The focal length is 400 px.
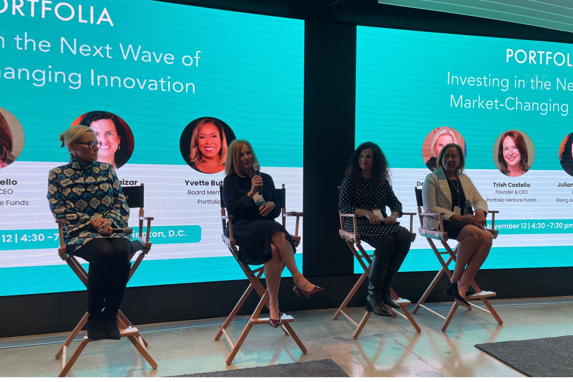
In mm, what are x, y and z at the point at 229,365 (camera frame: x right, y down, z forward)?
(-359, 1102, 2531)

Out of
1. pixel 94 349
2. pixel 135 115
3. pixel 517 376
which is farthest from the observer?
pixel 135 115

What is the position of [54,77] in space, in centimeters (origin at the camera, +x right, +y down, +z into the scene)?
(-182, -89, 315)

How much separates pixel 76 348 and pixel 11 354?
0.64 meters

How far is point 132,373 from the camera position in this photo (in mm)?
2424

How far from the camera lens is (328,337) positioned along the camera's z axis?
9.95 ft

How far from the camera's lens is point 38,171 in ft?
10.2

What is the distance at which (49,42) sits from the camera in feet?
10.3

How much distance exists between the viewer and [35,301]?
3.10m

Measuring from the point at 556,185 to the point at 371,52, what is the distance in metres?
2.51

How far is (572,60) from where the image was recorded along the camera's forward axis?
14.6ft

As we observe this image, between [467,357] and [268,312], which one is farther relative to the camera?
[268,312]

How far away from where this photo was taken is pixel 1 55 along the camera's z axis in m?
3.03

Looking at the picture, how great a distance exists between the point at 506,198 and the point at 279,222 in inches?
97.2

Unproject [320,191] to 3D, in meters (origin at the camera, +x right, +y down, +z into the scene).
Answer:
(0.32, 0.01, 3.85)

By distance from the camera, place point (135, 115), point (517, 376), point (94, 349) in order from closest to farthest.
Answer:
point (517, 376), point (94, 349), point (135, 115)

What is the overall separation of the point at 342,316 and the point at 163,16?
305 centimetres

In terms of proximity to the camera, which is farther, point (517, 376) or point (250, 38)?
point (250, 38)

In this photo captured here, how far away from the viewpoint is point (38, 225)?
3098mm

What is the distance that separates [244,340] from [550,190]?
11.9 feet

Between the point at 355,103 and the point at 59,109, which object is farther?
the point at 355,103

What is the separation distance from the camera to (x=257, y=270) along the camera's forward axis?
3.04m

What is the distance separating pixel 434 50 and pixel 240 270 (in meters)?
2.95
